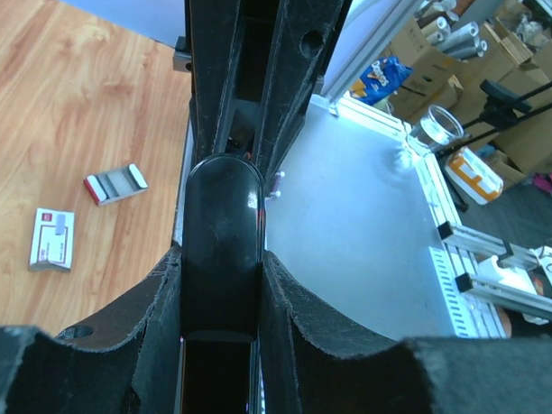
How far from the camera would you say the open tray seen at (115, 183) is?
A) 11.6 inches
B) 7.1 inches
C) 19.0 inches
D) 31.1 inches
C)
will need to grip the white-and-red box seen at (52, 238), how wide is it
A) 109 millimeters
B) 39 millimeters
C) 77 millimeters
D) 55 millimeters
B)
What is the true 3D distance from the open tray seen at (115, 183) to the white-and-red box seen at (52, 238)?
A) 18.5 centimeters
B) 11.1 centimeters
B)
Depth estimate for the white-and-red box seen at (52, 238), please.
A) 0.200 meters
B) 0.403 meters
B)
